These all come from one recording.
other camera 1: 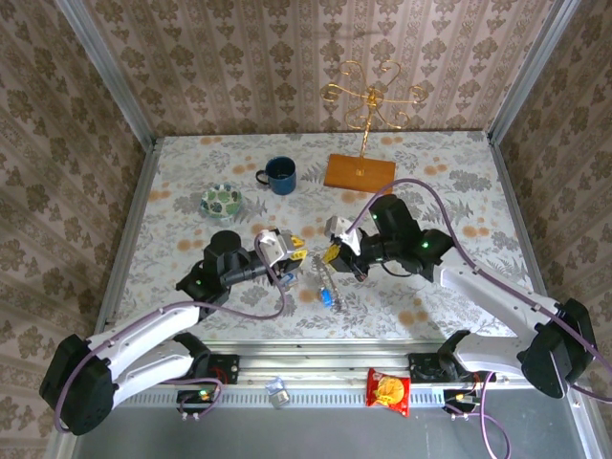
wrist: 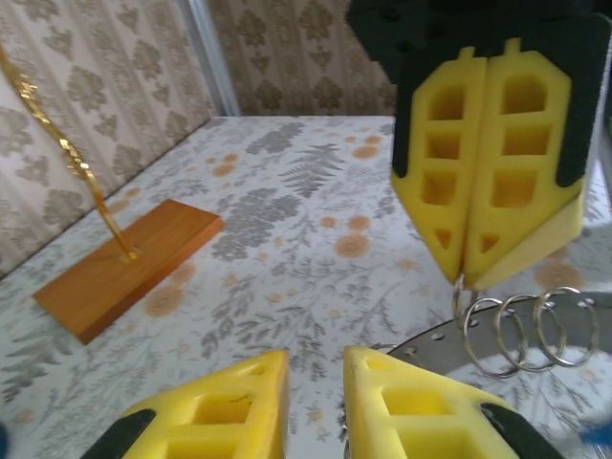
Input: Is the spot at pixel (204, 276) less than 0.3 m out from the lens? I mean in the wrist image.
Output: No.
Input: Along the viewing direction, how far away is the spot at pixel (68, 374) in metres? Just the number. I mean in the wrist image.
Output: 0.361
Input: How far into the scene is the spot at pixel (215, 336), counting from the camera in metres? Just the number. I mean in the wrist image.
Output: 0.362
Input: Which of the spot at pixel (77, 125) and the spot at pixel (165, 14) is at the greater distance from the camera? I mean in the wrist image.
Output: spot at pixel (165, 14)
